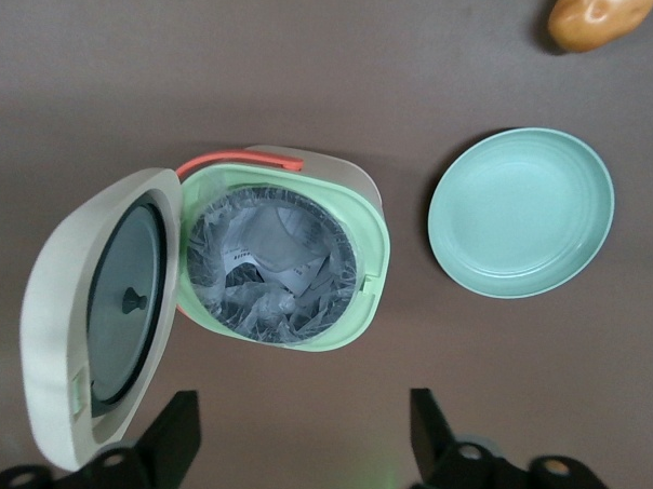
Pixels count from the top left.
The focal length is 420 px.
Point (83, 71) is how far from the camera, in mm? 470 mm.
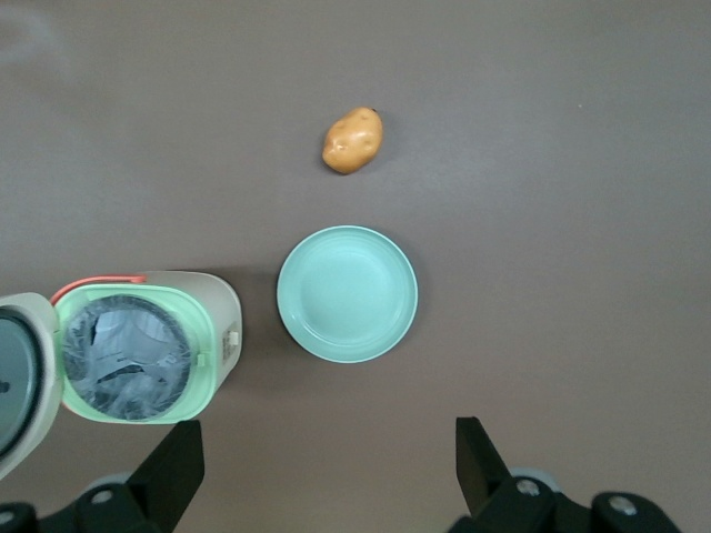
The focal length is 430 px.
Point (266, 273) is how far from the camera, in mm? 630 mm.
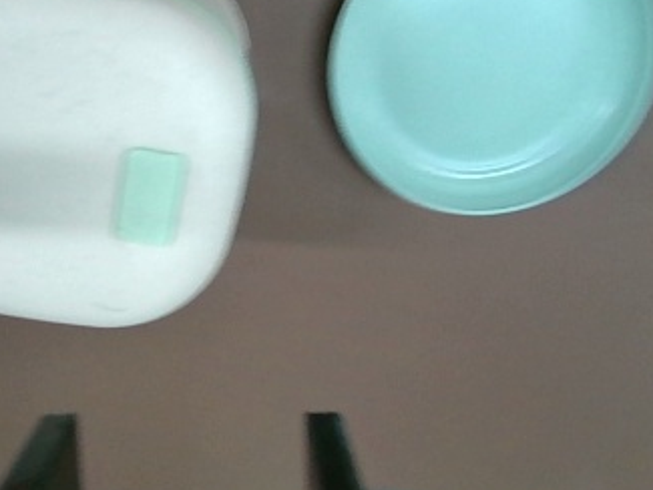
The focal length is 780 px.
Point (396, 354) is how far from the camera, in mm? 596 mm.
